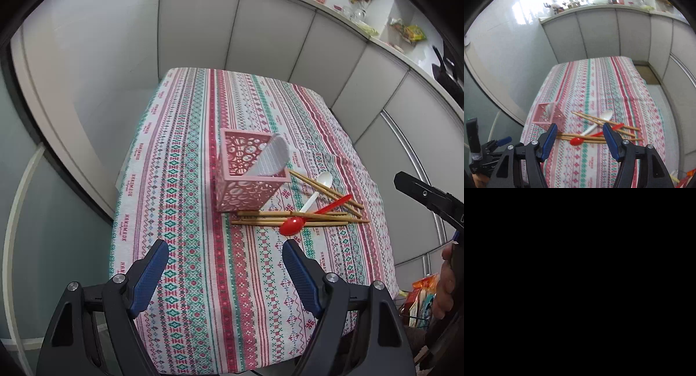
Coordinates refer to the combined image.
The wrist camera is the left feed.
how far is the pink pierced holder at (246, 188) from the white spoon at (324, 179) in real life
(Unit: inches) They're about 8.5 inches apart.
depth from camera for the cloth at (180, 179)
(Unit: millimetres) It's roughly 280 millimetres from the lens.
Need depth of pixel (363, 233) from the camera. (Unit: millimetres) About 298 millimetres from the camera.
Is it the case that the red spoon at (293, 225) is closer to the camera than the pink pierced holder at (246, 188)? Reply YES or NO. NO
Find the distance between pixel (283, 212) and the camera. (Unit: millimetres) Around 278 millimetres.
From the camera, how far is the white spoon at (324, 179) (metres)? Looks like 0.327 metres.
